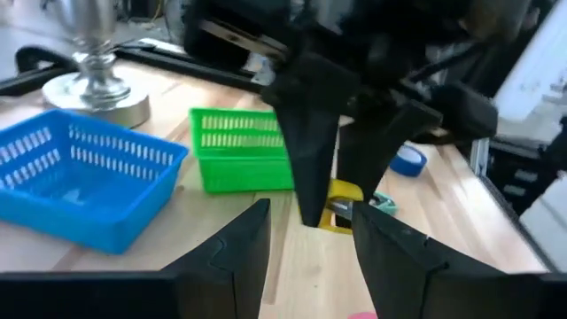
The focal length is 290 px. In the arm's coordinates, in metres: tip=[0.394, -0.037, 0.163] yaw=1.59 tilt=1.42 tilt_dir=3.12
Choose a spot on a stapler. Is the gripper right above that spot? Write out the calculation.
Stapler: at (341, 206)
Going straight down, the gripper lands: below the image
Error right in the image ≈ 0.019 m
Error up in the image ≈ 0.025 m
Image right, in the arm's axes = (cos(yaw), sin(yaw)) = (cos(1.59), sin(1.59)) = (-0.019, 1.000)
Image up, in the arm's axes = (-sin(yaw), cos(yaw)) = (-1.000, -0.019)
Move = error right * image right + error up * image up = 0.019 * (-0.019, 1.000) + 0.025 * (-1.000, -0.019) = (-0.025, 0.019) m
Target = tip + move = (0.394, -0.037) + (-0.025, 0.019) = (0.369, -0.018) m
Distance to move = sqrt((-0.025)^2 + 0.019^2) = 0.031 m
Lined up (within 0.02 m)? 0.031 >= 0.02, so no
